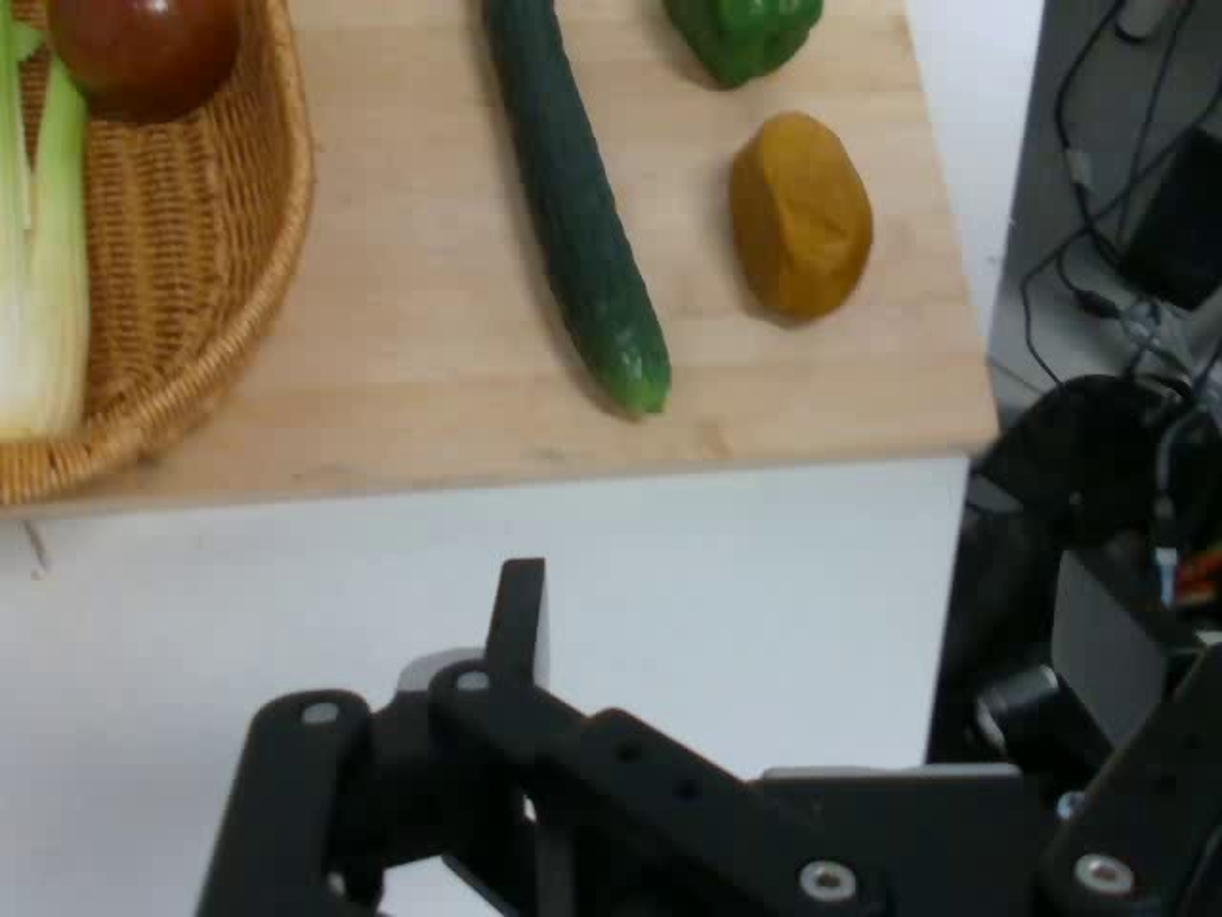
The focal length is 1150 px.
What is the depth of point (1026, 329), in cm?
155.2
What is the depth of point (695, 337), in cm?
53.7
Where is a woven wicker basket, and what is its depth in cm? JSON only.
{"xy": [197, 199], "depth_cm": 52.6}
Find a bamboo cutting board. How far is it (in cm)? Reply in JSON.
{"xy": [417, 363], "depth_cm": 51.8}
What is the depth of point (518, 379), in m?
0.521
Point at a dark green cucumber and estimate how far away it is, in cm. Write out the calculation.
Pixel: (596, 277)
Endpoints: (535, 218), (611, 193)
Size in pixels = √((611 − 535)² + (218 − 193)²) = 80 px
True size ≈ 3.6 cm
Depth = focal length × true size ÷ size in pixels = 1150 × 3.6 ÷ 80 = 51.8 cm
